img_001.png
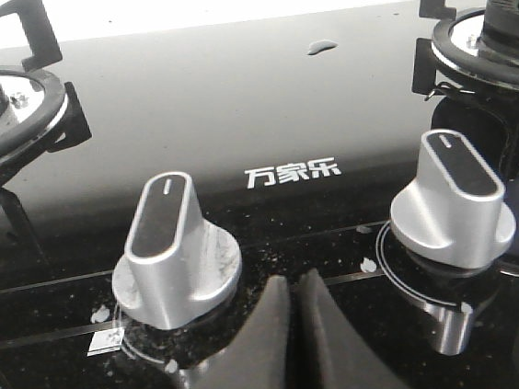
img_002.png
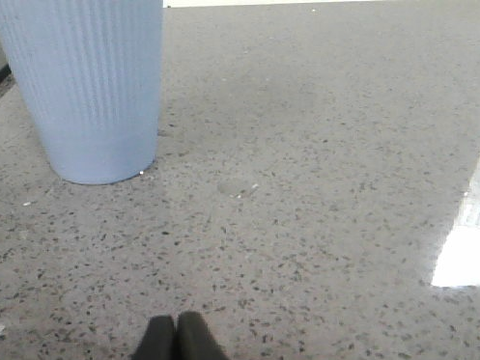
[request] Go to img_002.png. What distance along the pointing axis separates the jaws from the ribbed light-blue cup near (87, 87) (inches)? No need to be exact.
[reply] 4
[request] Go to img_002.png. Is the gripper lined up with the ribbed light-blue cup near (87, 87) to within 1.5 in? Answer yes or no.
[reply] no
